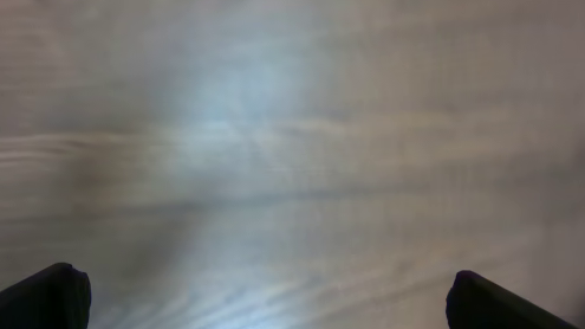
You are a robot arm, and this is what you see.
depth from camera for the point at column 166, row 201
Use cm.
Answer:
35.7 centimeters
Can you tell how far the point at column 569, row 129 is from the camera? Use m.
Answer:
0.497 meters
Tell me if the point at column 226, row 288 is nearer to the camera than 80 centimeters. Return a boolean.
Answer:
true
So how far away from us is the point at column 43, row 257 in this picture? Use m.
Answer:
0.327 meters
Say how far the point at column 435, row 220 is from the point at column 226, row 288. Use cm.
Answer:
24.3 centimeters
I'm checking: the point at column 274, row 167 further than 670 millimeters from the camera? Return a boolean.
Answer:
false
